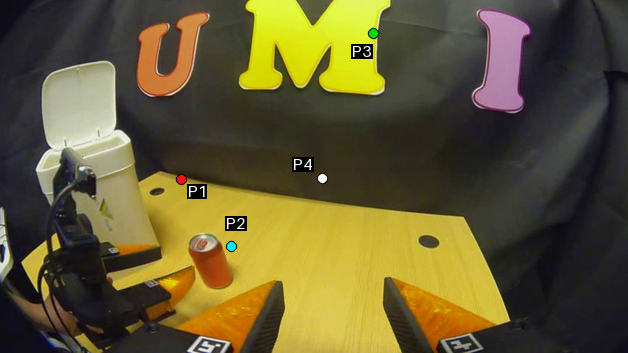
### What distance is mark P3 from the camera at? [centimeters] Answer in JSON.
{"estimate_cm": 43.9}

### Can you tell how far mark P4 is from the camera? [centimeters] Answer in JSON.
{"estimate_cm": 66.2}

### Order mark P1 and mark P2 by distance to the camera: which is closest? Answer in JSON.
{"estimate": "mark P2"}

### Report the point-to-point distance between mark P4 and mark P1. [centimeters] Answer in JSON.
{"estimate_cm": 52.3}

